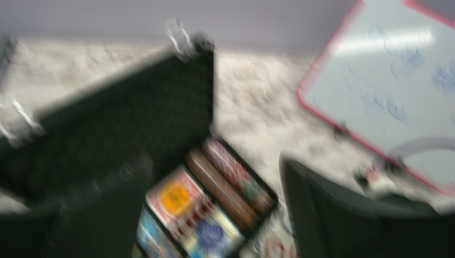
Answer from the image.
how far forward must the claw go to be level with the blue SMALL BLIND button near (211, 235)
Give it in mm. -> approximately 38mm
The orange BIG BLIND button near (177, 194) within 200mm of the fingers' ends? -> no
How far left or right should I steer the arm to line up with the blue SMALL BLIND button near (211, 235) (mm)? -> left by 24mm
